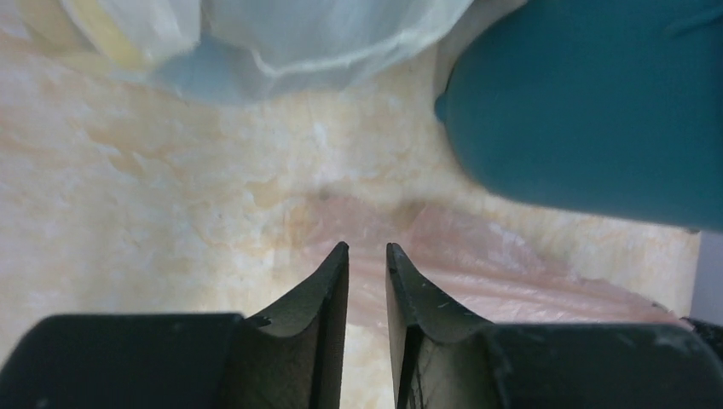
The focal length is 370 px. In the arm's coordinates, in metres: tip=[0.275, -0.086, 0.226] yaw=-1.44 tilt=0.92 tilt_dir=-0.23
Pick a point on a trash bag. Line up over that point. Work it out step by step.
Trash bag: at (312, 34)
Where the gripper would land: (270, 219)
Offset right in the image ≈ -0.002 m
Offset up in the image ≈ 0.114 m
Image right, in the arm's axes = (cos(yaw), sin(yaw)) = (cos(-1.44), sin(-1.44)) = (0.130, -0.991)
Image up, in the arm's axes = (-sin(yaw), cos(yaw)) = (0.991, 0.130)
Move = offset right × image right + offset up × image up = -0.002 × (0.130, -0.991) + 0.114 × (0.991, 0.130) = (0.113, 0.017) m
Goal = tip + move = (0.275, -0.086) + (0.113, 0.017) = (0.388, -0.069) m
Distance to move = √(0.113² + 0.017²) = 0.114 m
Lined up before moving (within 0.02 m)? 0.114 ≥ 0.02, so no
